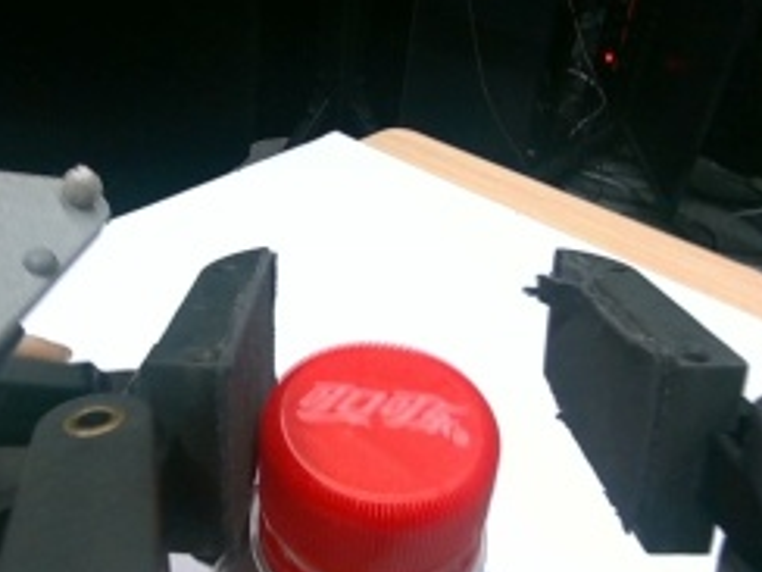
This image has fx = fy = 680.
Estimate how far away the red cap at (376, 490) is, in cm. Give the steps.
Real size ≈ 2.9 cm
Edge pixels: (257, 483), (488, 498)
Size in pixels = √((488 − 257)² + (498 − 483)²) = 231 px
Distance = focal length × real size ÷ size in pixels = 680 × 2.9 ÷ 231 = 8.5 cm
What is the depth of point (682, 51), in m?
1.608
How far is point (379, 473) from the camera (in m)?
0.082
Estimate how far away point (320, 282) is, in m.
0.446
